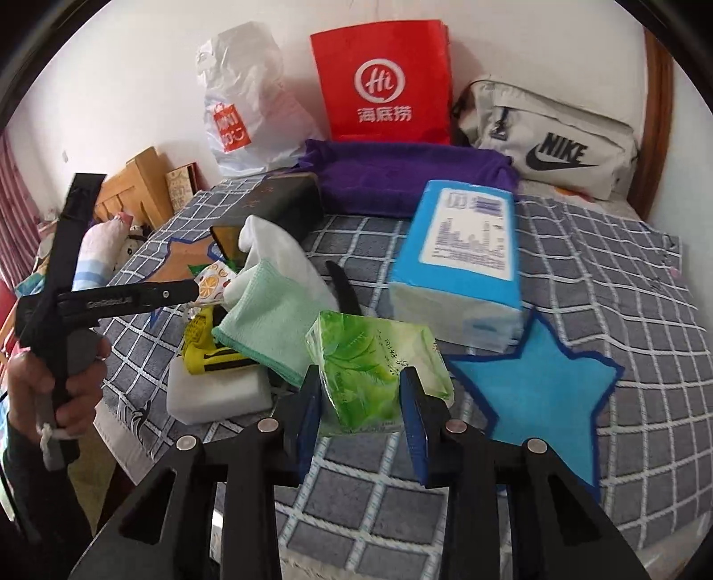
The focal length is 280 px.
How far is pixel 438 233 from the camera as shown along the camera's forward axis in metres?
0.198

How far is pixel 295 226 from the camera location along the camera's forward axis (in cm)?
29.0

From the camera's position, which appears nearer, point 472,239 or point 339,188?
point 472,239

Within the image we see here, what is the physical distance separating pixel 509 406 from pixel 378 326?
0.358ft

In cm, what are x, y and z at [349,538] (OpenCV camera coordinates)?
(-0.7, 13.6, 11.6)

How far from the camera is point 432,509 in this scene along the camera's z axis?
0.404 ft

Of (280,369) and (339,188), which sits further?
(339,188)

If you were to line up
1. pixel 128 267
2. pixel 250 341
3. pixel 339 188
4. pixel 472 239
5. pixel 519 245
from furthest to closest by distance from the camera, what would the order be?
1. pixel 128 267
2. pixel 339 188
3. pixel 519 245
4. pixel 472 239
5. pixel 250 341

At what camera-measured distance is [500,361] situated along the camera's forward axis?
18.0 cm

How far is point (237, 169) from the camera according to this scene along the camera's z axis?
1.626 ft

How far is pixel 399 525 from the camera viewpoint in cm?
11.9

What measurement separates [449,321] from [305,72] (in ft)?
2.035

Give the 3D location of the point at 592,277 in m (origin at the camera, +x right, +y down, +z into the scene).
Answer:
(0.242, -0.028, 0.212)

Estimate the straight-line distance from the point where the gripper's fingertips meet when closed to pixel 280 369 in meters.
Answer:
0.058

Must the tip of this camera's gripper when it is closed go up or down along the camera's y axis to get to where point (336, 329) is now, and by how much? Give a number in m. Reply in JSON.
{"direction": "up", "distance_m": 0.024}

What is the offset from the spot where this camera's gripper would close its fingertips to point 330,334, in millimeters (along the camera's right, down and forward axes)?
(-16, -22, 0)

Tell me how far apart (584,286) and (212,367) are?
0.324m

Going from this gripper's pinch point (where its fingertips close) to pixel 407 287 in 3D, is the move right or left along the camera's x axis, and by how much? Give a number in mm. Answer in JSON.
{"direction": "right", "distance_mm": 27}

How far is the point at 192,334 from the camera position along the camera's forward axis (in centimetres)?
16.3

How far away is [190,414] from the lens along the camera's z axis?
0.159 m

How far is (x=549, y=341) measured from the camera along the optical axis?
18.4 cm

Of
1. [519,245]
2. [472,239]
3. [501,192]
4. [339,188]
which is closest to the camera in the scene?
[472,239]

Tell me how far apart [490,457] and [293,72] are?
2.338 ft

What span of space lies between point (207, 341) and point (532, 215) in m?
0.384

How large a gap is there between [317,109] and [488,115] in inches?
14.64

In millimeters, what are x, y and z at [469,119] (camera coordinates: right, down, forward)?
(189, -326, 380)

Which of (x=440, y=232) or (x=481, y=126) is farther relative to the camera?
(x=481, y=126)
